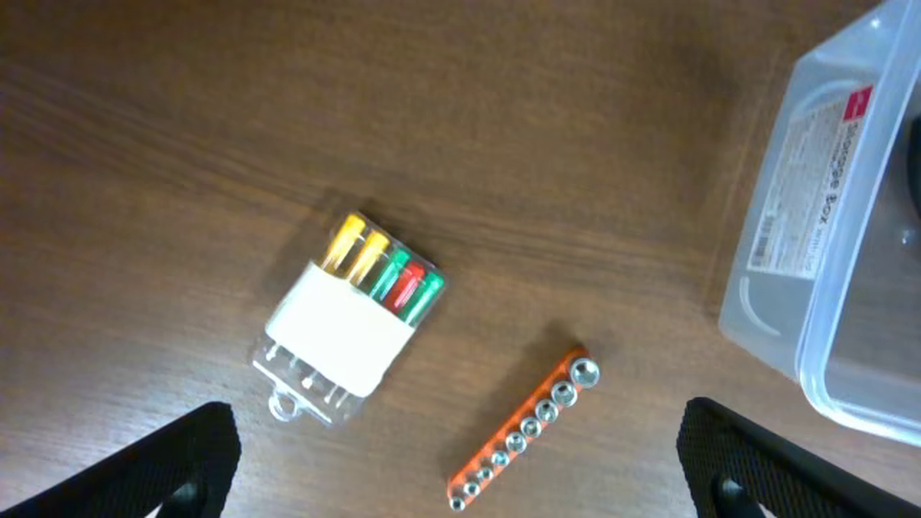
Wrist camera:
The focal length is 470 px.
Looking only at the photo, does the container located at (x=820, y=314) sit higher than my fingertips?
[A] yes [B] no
A
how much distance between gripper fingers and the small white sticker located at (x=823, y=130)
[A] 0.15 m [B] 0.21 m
B
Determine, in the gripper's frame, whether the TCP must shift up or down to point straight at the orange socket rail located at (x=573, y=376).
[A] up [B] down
B
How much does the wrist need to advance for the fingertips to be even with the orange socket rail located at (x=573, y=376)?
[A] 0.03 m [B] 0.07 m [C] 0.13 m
C
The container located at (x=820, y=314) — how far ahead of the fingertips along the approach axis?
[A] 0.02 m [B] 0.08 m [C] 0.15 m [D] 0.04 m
B
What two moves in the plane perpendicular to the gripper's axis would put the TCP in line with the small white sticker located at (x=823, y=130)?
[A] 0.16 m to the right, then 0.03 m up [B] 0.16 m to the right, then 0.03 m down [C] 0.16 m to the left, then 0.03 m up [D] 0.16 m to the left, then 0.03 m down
A
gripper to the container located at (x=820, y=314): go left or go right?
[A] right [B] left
A
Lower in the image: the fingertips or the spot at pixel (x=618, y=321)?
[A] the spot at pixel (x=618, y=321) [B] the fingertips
B
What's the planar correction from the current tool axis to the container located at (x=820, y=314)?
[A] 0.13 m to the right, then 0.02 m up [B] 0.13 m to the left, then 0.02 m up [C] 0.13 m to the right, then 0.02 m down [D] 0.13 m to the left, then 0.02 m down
C
